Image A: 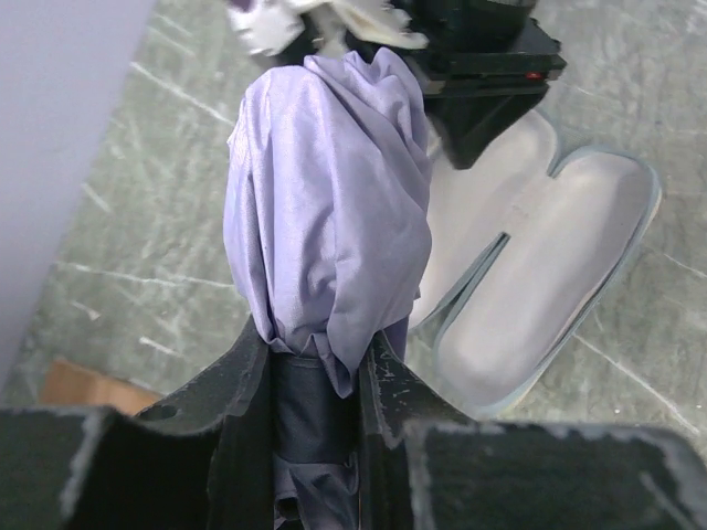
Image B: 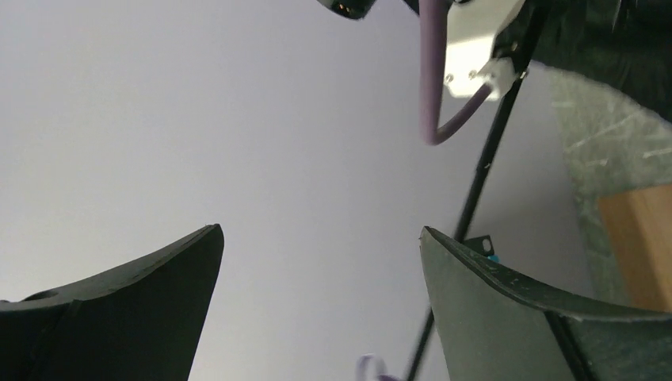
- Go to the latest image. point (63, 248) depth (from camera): 61.6 centimetres
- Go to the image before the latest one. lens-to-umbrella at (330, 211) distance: 10.7 centimetres
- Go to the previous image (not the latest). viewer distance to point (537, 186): 33.2 centimetres
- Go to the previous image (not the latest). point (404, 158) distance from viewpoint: 11.5 centimetres
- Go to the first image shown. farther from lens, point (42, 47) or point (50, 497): point (42, 47)
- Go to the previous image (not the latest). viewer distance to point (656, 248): 31.3 centimetres
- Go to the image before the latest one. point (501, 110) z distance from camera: 27.7 centimetres
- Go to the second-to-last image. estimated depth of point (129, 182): 50.4 centimetres
